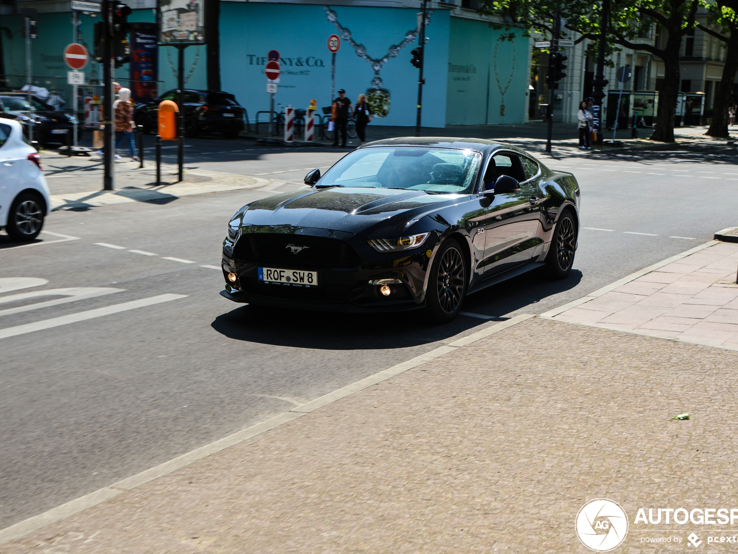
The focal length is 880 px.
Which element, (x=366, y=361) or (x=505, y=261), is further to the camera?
(x=505, y=261)

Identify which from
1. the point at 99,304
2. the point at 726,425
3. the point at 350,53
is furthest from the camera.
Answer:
the point at 350,53

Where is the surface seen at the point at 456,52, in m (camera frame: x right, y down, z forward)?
(4.14, -10.61, 41.66)

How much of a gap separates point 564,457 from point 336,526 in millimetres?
1287

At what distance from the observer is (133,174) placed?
18.8 metres

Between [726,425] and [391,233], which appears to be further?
[391,233]

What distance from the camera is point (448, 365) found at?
5.86 meters

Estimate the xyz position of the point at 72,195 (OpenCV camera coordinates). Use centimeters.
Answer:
(-524, -144, 1550)

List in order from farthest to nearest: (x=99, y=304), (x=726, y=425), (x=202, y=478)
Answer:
(x=99, y=304), (x=726, y=425), (x=202, y=478)

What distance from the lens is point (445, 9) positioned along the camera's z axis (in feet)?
132

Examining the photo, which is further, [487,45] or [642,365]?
[487,45]

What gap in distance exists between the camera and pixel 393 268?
6636mm

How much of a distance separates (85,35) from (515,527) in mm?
45402

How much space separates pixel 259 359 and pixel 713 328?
358cm

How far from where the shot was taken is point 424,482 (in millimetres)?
3932

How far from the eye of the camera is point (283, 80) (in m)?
39.9

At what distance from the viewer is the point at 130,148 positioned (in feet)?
69.4

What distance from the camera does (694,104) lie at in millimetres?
58187

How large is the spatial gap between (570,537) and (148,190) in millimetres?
14165

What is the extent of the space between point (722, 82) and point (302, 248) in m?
40.7

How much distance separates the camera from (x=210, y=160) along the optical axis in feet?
75.8

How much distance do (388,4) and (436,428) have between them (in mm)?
37176

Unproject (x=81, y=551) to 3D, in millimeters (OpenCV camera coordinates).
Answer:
(-1082, 1031, 3295)
